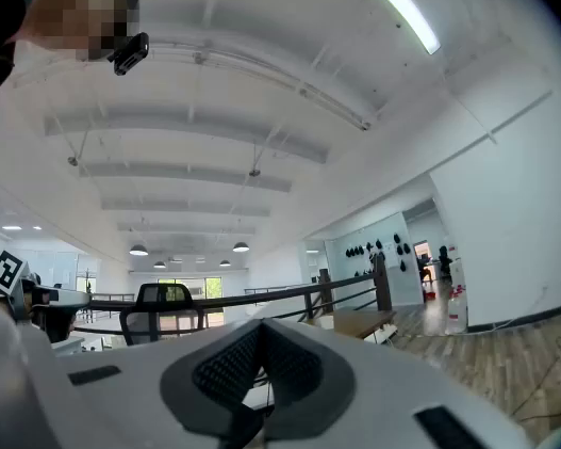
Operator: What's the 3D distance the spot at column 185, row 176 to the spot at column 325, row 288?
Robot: Roughly 355.3 cm.
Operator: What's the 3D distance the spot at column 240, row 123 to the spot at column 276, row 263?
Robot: Roughly 444.3 cm.
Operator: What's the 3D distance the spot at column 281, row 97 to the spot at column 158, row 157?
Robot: Roughly 264.7 cm.
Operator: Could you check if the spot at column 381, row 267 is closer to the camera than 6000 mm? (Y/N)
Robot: Y.
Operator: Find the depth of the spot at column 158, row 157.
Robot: Roughly 265.2 cm.
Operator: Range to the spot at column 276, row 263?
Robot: Roughly 555.9 cm.
